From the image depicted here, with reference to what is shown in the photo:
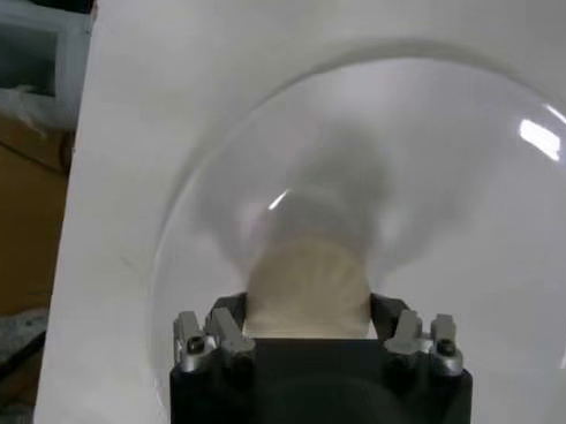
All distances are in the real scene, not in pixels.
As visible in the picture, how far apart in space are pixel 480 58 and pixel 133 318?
0.958 feet

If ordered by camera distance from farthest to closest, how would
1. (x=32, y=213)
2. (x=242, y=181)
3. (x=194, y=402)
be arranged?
1. (x=32, y=213)
2. (x=242, y=181)
3. (x=194, y=402)

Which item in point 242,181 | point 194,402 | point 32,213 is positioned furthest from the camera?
point 32,213

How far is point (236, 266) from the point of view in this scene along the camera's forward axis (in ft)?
0.826

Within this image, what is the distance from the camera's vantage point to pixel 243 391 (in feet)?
0.443

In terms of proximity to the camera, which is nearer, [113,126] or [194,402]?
[194,402]

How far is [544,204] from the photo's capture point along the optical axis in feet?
0.800

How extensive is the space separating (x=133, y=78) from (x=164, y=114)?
31 millimetres

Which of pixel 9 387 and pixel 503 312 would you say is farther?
pixel 9 387

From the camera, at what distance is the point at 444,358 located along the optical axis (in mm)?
147

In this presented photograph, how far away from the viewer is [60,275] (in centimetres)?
25.6

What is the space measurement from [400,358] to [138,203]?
18.9cm

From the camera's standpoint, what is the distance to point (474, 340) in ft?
0.843

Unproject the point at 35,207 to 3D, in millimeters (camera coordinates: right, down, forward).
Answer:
(-631, -10, 966)

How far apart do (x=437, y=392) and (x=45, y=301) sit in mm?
1094

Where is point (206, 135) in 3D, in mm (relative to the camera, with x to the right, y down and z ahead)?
(-51, -51, 252)

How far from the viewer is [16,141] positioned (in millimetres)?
951

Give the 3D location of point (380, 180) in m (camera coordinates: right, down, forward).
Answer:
(0.065, -0.021, 0.248)

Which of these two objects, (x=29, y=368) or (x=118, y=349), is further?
(x=29, y=368)

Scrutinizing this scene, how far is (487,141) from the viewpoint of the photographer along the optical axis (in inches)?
9.41

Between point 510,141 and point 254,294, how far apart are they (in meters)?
0.188

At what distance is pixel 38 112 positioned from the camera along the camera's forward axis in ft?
2.543

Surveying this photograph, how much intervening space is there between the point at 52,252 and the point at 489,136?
1.044 m
